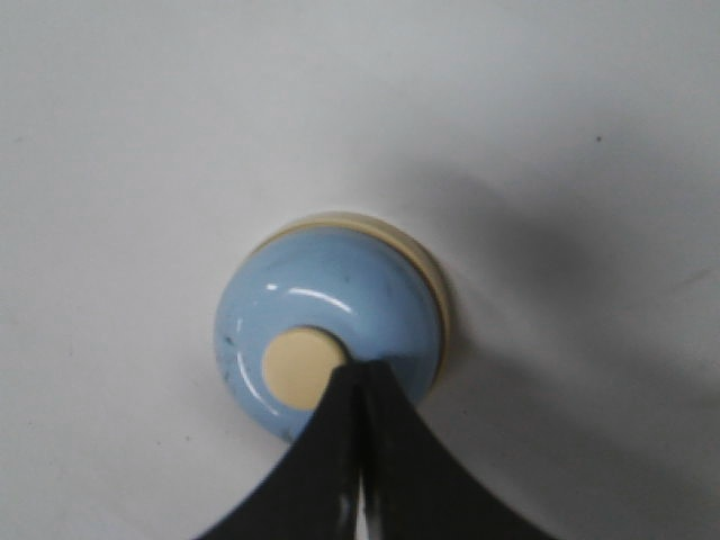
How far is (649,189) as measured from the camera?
14.8cm

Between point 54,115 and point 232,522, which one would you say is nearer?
point 232,522

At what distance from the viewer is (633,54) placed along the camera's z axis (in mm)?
143

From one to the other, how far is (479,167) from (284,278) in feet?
0.209

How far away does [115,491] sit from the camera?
18.7 cm

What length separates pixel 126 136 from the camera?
6.54 inches

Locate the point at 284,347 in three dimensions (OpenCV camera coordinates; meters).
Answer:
(-0.016, 0.020, 0.123)

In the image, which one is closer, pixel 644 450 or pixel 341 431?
pixel 341 431

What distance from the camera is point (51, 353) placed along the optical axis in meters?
0.182

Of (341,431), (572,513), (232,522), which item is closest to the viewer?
(232,522)

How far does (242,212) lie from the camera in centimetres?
16.5

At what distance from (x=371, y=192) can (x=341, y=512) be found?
105 mm

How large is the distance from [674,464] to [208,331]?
14.2cm

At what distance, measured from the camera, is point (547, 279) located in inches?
6.12

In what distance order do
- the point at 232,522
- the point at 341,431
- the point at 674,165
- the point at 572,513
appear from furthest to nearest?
the point at 572,513 → the point at 674,165 → the point at 341,431 → the point at 232,522

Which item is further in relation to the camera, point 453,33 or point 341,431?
point 453,33

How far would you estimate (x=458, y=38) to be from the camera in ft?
0.486

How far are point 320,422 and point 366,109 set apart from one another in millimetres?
95

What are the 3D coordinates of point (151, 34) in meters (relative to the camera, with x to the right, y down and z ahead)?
(-0.059, -0.064, 0.160)

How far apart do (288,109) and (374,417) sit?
0.323ft

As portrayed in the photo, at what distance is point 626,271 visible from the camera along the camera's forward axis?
15.2 cm

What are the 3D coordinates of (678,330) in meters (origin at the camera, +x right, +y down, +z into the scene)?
(0.088, 0.020, 0.153)

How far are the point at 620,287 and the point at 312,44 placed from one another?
0.354ft
